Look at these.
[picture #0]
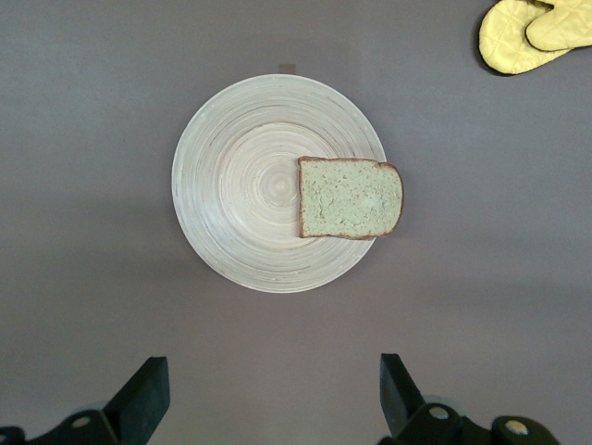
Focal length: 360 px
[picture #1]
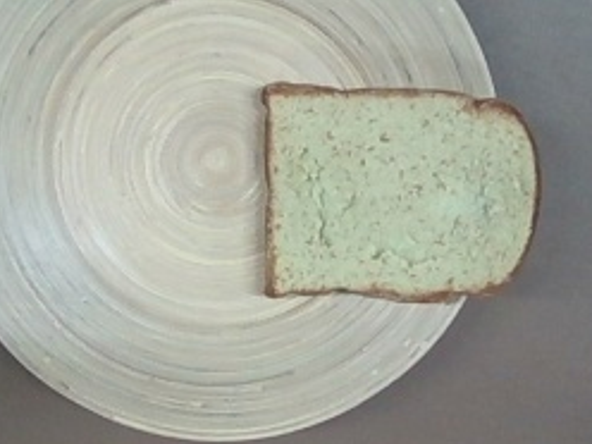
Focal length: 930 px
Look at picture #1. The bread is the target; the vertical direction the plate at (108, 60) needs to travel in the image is down.
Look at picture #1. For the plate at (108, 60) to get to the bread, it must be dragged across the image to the right.
